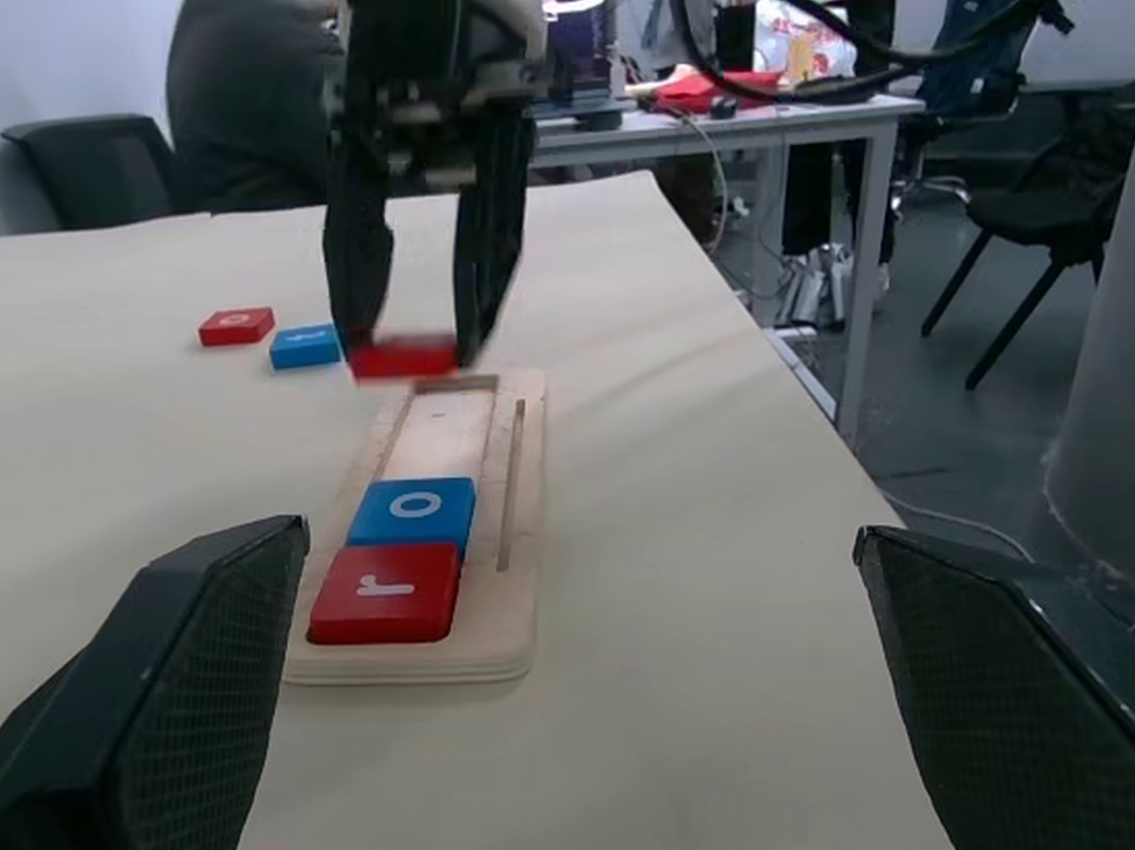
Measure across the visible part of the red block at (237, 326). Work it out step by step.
Physical span ≈ 3.6 cm
Edge pixels: (200, 331), (274, 323)
Apparent span = √((274 - 200)² + (331 - 323)²) = 74 px
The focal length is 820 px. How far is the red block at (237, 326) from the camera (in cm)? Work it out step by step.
Distance = focal length · physical span / apparent span = 820 · 3.6 / 74 = 39.9 cm
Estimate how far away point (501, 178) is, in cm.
22.7
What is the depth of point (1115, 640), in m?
0.066
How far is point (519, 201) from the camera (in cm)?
23.7
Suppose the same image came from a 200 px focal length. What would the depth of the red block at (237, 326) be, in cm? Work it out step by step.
Distance = focal length · physical span / apparent span = 200 · 3.6 / 74 = 9.7 cm
